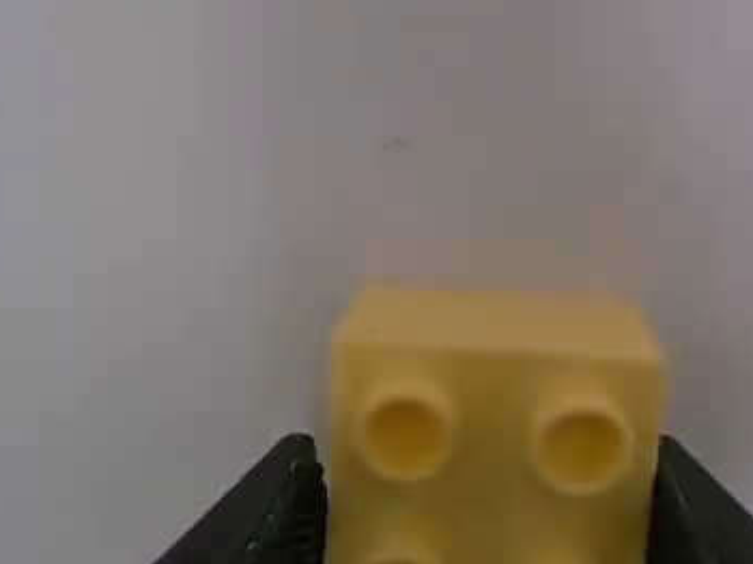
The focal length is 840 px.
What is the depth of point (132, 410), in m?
0.103
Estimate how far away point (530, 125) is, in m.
0.096
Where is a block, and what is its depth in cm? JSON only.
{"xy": [498, 418], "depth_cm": 7.9}
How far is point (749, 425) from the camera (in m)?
0.101
